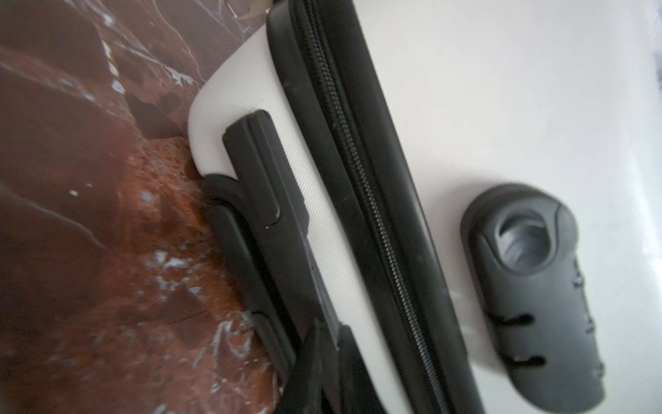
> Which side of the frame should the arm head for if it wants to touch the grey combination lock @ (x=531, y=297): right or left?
Right.
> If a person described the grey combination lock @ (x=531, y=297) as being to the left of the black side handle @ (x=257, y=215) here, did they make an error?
Yes.
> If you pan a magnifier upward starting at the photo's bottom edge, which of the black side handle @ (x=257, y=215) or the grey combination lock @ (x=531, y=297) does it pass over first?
The grey combination lock.
